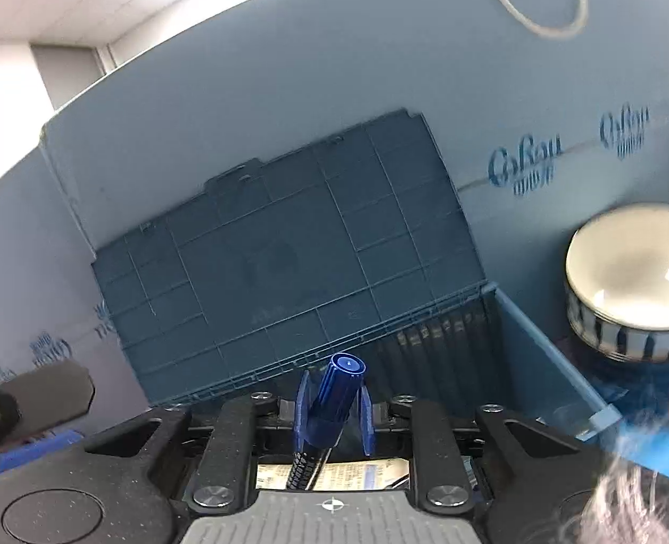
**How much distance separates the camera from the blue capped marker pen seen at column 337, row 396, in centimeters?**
10.4

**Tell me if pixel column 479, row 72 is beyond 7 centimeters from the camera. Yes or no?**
Yes.

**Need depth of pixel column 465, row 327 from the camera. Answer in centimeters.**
19.8

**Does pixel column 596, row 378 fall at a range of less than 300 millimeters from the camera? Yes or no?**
Yes.

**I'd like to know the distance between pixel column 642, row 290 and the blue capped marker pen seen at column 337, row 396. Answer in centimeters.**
16.9

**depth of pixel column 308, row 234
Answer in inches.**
7.7

